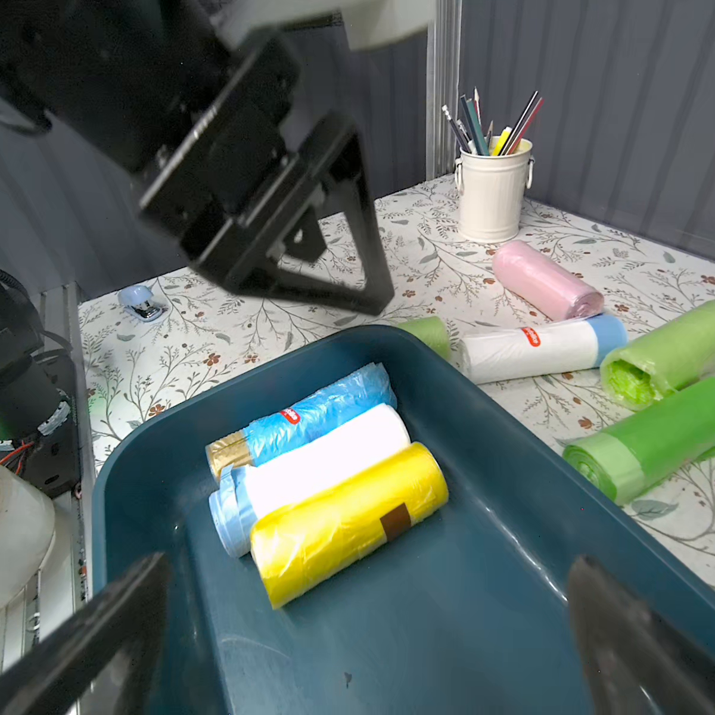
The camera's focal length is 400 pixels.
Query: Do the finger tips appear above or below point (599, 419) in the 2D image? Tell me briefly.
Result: The finger tips appear below point (599, 419) in the 2D image.
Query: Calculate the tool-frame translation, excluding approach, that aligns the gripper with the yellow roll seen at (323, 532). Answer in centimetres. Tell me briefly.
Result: Go 3.1 centimetres left and 11.3 centimetres down.
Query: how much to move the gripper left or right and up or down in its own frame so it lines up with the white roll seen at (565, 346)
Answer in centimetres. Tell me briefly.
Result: You'd move 17.4 centimetres right and 7.1 centimetres down.
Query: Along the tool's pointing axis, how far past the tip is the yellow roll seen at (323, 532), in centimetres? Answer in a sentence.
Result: Measured along the approach axis, the fingertips are short of the yellow roll seen at (323, 532) by 11.0 centimetres.
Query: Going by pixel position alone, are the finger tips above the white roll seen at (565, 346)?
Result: No.
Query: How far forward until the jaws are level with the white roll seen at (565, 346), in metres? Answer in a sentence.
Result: The along-axis distance from the fingertips to the white roll seen at (565, 346) works out to 0.267 metres.
